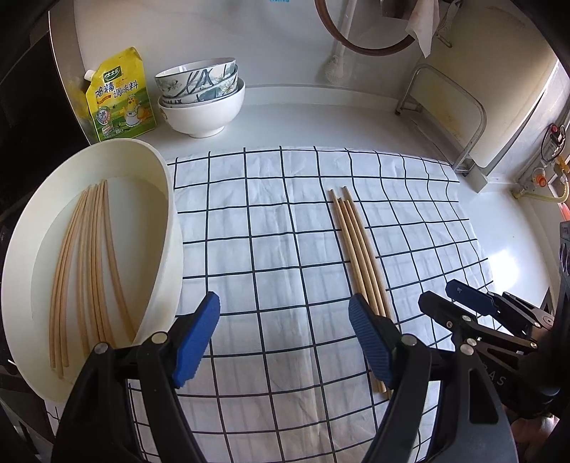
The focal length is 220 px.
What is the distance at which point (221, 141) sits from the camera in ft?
0.994

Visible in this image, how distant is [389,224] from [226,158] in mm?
223

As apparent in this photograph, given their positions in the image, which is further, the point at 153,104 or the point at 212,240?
the point at 153,104

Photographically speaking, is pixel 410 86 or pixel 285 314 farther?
pixel 410 86

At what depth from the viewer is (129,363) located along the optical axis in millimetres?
61

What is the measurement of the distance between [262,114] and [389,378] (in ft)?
1.329

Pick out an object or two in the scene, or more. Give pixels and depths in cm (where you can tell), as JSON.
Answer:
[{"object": "yellow seasoning pouch", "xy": [119, 95]}, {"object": "metal rack", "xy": [484, 121]}, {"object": "white oval tub", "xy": [167, 228], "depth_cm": 13.2}]

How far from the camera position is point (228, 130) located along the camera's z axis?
319mm

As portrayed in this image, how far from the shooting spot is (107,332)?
0.447ft

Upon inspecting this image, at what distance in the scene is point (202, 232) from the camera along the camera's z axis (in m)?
0.223

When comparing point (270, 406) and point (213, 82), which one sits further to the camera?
point (213, 82)

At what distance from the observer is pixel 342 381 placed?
0.539 ft

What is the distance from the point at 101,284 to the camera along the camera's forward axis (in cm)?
15.5

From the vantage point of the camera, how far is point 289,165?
0.267 metres

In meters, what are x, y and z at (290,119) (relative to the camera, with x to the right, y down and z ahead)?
(0.010, -0.212, 0.347)

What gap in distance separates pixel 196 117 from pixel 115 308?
0.247 m

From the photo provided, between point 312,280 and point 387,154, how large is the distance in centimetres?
22.0

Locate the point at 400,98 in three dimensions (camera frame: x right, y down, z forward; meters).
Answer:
(0.279, -0.339, 0.392)
